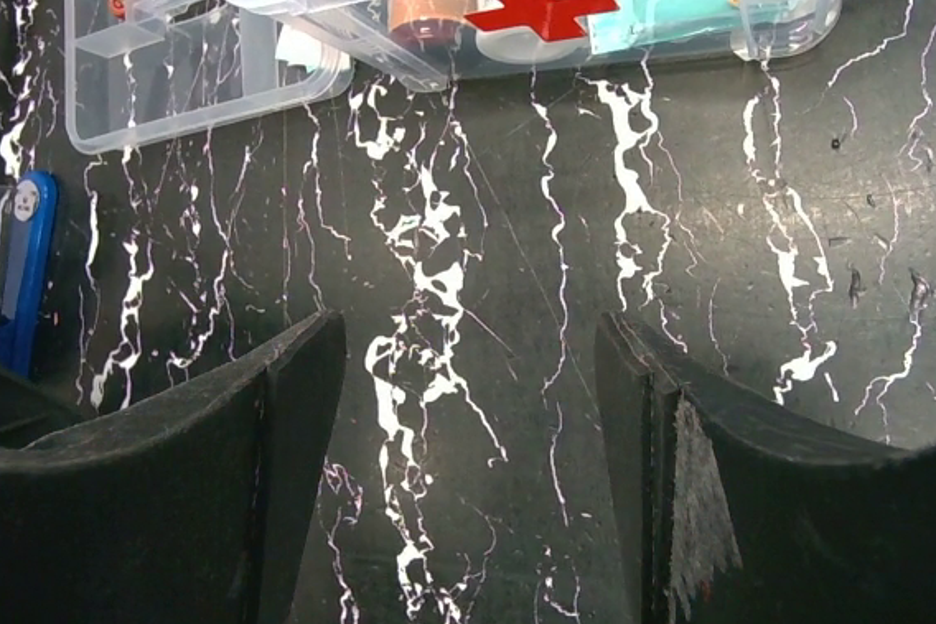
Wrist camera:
Please estimate how far the red cross seen at x=529, y=5 lies ahead of the gripper tips along its pointing axis. Tell me briefly. Around 135 millimeters forward.
Looking down from my wrist, is the red cross seen at x=529, y=5 off to my left? no
